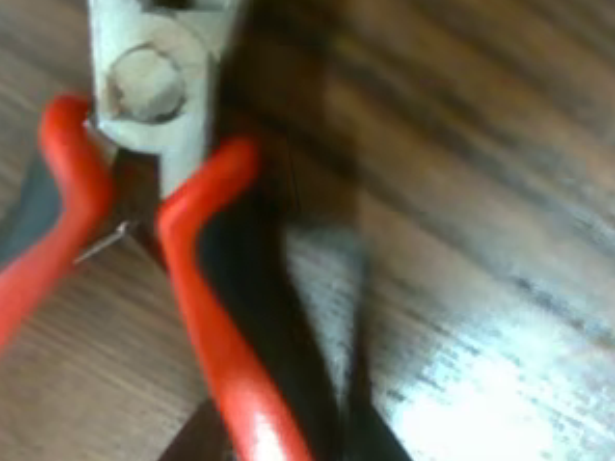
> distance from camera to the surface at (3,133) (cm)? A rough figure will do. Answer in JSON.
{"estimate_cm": 8}
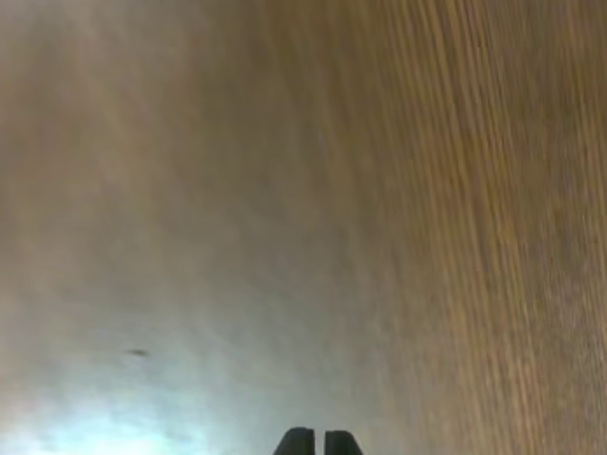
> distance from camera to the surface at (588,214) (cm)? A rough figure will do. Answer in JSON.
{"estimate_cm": 16}
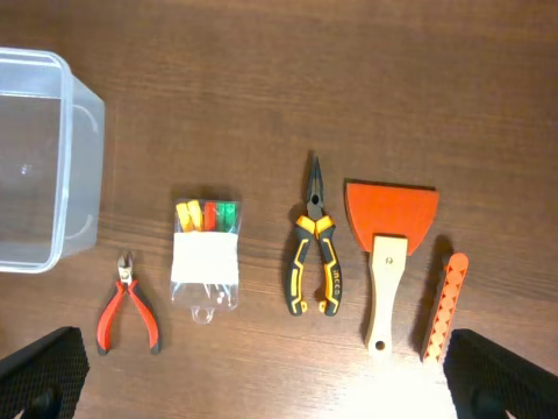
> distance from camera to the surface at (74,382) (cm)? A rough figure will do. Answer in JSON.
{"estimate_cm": 9}
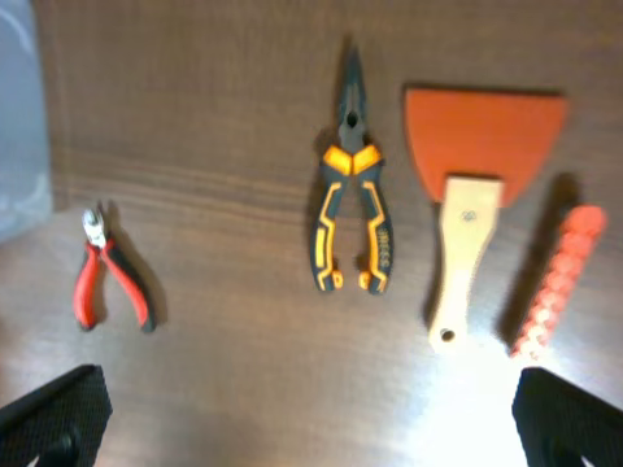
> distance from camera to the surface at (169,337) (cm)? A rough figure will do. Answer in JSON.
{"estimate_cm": 36}
